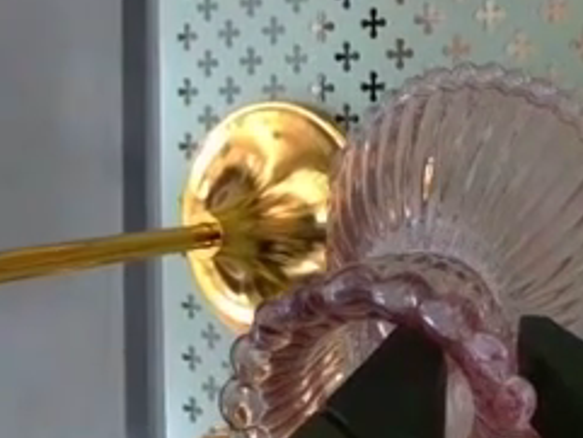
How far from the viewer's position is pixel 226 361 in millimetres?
237

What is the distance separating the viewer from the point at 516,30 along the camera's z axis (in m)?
0.170

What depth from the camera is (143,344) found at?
1.779 meters

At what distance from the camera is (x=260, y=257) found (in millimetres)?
204

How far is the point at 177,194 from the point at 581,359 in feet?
0.561

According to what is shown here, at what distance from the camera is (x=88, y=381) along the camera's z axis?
6.270ft

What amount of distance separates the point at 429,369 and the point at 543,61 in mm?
104

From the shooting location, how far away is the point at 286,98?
0.703 ft

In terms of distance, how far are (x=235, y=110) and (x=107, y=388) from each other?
5.717ft

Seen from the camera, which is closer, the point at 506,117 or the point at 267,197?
the point at 506,117

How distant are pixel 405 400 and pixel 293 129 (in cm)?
13.4

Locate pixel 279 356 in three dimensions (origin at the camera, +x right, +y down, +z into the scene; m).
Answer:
(-0.001, 0.019, 0.109)

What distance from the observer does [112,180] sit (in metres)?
1.788

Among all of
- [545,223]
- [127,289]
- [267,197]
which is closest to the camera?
[545,223]

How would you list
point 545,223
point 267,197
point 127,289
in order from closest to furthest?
point 545,223 → point 267,197 → point 127,289

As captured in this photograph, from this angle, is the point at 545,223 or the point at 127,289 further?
the point at 127,289

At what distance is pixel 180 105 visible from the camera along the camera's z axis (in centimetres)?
23.9

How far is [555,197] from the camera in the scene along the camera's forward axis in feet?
0.445

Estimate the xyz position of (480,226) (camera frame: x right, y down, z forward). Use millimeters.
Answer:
(32, 1, 129)

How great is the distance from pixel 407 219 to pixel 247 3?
0.113m

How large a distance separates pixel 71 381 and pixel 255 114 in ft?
6.088

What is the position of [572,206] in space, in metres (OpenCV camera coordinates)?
(0.051, -0.002, 0.137)

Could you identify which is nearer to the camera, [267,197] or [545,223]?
[545,223]
